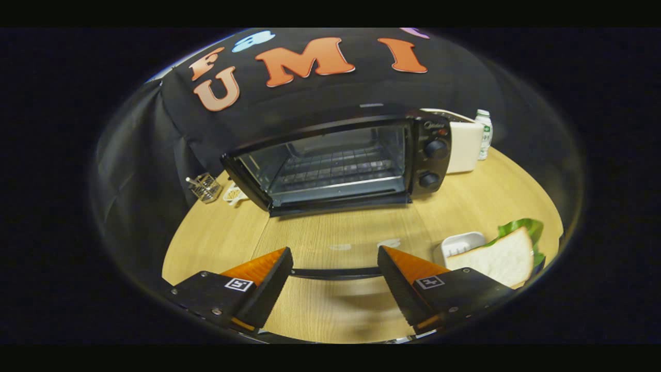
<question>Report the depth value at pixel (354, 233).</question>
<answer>291 millimeters</answer>
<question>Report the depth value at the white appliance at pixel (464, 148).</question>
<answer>277 millimeters</answer>
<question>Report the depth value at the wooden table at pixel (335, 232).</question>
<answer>302 millimeters</answer>
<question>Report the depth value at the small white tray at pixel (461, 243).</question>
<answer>195 millimeters</answer>
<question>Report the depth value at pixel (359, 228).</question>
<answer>298 millimeters</answer>
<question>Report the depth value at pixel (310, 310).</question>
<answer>194 millimeters</answer>
